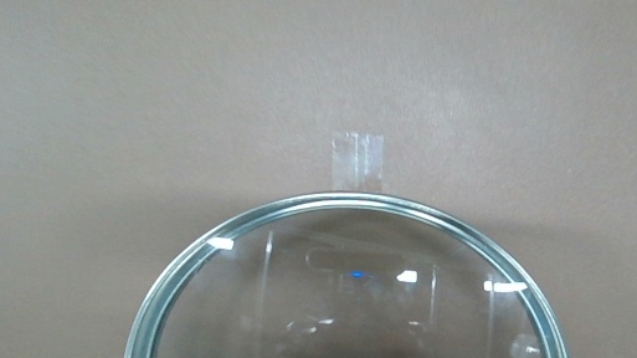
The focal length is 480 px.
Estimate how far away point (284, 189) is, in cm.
23.2
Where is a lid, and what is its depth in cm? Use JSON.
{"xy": [365, 303], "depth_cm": 21.8}
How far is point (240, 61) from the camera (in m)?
0.225
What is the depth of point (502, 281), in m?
0.211
